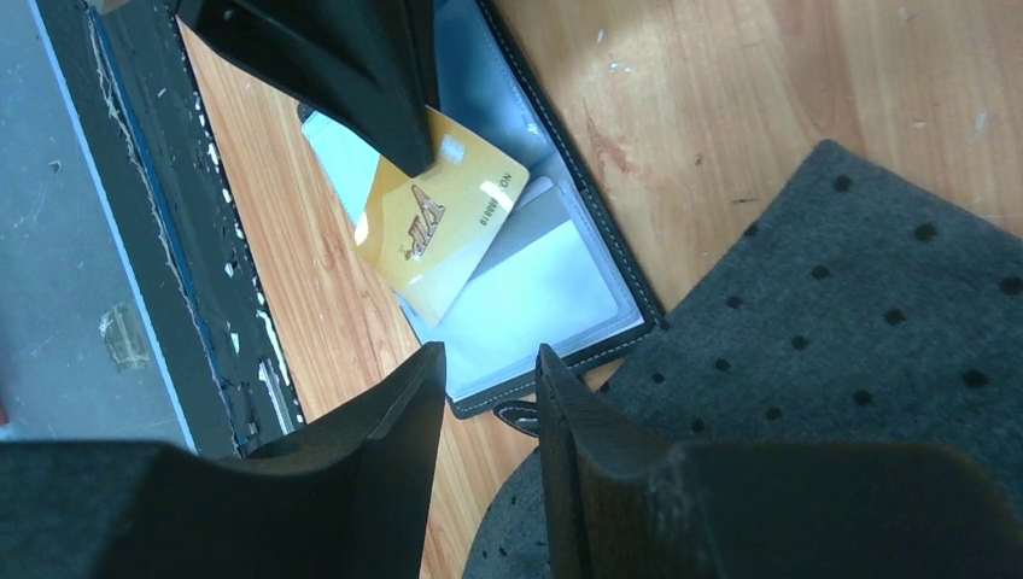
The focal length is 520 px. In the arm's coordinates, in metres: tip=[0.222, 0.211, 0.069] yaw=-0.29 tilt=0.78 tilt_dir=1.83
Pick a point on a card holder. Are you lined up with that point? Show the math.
Card holder: at (555, 290)
Spot straight below the gripper: (549, 315)
Gap right in the picture ≈ 0.002 m
Gap up in the picture ≈ 0.010 m
Picture right, in the arm's axes = (cos(yaw), sin(yaw)) = (cos(-0.29), sin(-0.29)) = (0.958, -0.286)
Picture up, in the arm's axes = (-sin(yaw), cos(yaw)) = (0.286, 0.958)
Move = gap right · picture right + gap up · picture up = 0.002 · (0.958, -0.286) + 0.010 · (0.286, 0.958) = (0.005, 0.009) m
Goal = tip + move = (0.222, 0.211) + (0.005, 0.009) = (0.227, 0.220) m
Distance to move = √(0.005² + 0.009²) = 0.010 m
Lined up (within 0.02 m)? 0.010 < 0.02, so yes
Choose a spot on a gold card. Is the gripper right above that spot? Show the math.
Gold card: at (434, 214)
Spot straight below the gripper: (549, 315)
Gap right in the picture ≈ -0.043 m
Gap up in the picture ≈ 0.036 m
Picture right, in the arm's axes = (cos(yaw), sin(yaw)) = (cos(-0.29), sin(-0.29)) = (0.958, -0.286)
Picture up, in the arm's axes = (-sin(yaw), cos(yaw)) = (0.286, 0.958)
Move = gap right · picture right + gap up · picture up = -0.043 · (0.958, -0.286) + 0.036 · (0.286, 0.958) = (-0.031, 0.047) m
Goal = tip + move = (0.222, 0.211) + (-0.031, 0.047) = (0.191, 0.258) m
Distance to move = √((-0.031)² + 0.047²) = 0.056 m
Lined up (within 0.02 m)? 0.056 ≥ 0.02, so no
